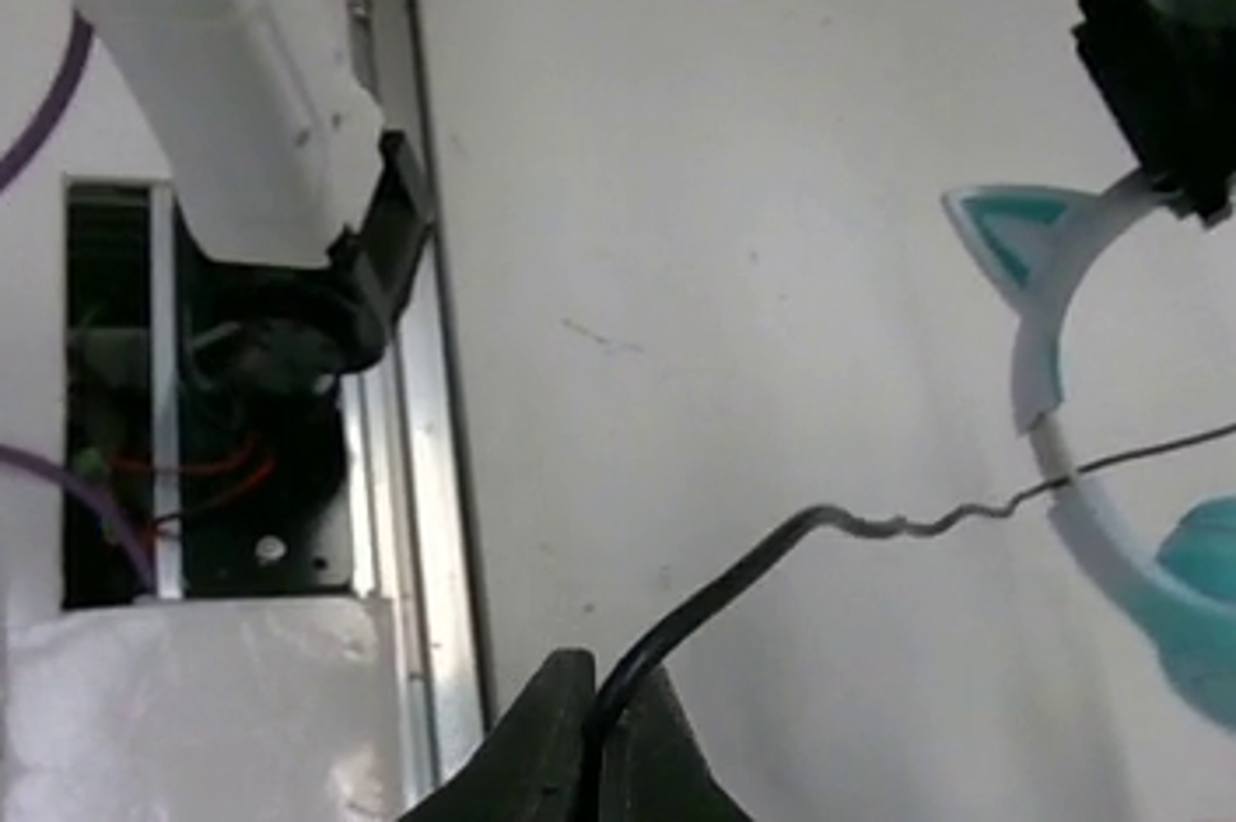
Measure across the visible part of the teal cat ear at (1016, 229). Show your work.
True size ≈ 3.5 cm
Opposite edges: (957, 193), (1053, 252)
Size in pixels = √((1053 − 957)² + (252 − 193)²) = 113 px
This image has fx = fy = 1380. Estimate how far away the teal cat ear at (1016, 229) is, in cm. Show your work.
Distance from the camera = focal length × true size / size in pixels = 1380 × 3.5 / 113 = 42.7 cm
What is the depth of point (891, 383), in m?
0.71
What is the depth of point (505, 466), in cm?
62.6
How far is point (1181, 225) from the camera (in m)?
0.83
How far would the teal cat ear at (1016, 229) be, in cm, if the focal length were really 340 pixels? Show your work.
Distance from the camera = focal length × true size / size in pixels = 340 × 3.5 / 113 = 10.5 cm
